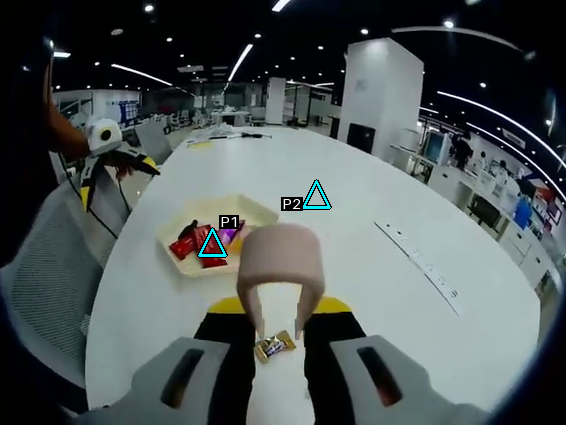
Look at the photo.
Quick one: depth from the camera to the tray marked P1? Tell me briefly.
Maybe 27.3 centimeters.

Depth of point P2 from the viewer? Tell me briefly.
Around 50.6 centimeters.

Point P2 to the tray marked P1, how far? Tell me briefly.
Estimated: 32.4 centimeters.

